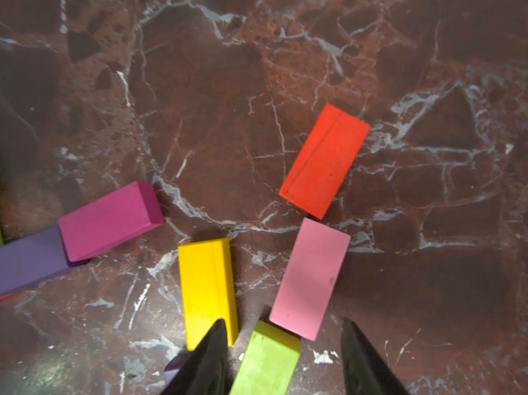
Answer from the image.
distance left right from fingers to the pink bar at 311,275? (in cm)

1.6 centimeters to the right

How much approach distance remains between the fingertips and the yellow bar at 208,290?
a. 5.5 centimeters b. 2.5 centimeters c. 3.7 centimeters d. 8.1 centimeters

c

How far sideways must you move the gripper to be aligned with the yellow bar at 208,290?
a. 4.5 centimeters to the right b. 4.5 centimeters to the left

b

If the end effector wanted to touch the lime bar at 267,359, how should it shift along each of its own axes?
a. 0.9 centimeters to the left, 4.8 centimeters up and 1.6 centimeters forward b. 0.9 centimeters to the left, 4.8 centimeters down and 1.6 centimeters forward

b

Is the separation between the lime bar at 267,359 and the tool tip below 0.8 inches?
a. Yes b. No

b

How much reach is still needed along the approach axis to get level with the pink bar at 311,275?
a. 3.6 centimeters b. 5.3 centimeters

a

